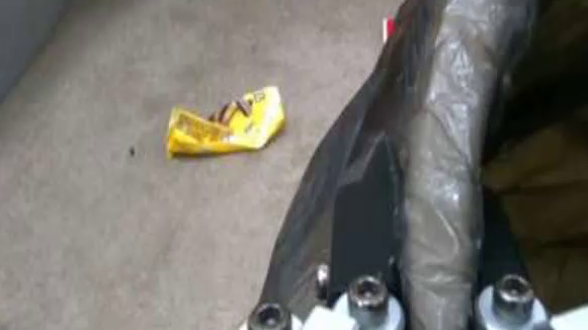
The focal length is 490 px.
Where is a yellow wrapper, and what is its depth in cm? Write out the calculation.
Pixel: (247, 124)
Opposite edges: (167, 139), (283, 113)
Apparent span = sqrt((283 - 167)^2 + (139 - 113)^2) = 119 px
Physical span ≈ 17.9 cm
Distance from the camera = focal length * physical span / apparent span = 490 * 17.9 / 119 = 73.7 cm
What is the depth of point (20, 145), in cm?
72.2
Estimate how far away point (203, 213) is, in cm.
69.3
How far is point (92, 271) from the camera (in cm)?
61.1
